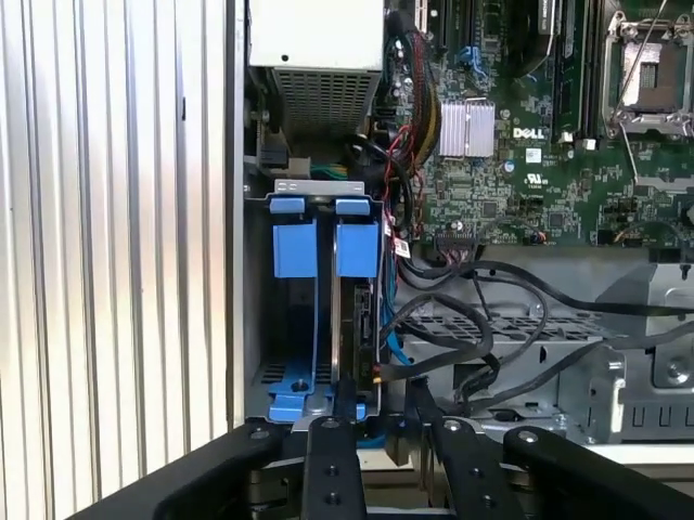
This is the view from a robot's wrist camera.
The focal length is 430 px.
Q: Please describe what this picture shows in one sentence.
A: The picture shows black gripper fingers reaching into an open computer case that contains a green circuit board, blue plastic brackets and black cables, beside a ridged metallic surface.
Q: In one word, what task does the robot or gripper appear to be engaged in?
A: Disassembly
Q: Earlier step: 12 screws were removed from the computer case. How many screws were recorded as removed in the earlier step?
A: The earlier step recorded that 12 screws were removed.
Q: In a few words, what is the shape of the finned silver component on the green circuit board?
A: Roughly square
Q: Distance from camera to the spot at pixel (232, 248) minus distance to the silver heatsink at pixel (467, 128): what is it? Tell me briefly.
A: Estimated -14.6 centimeters.
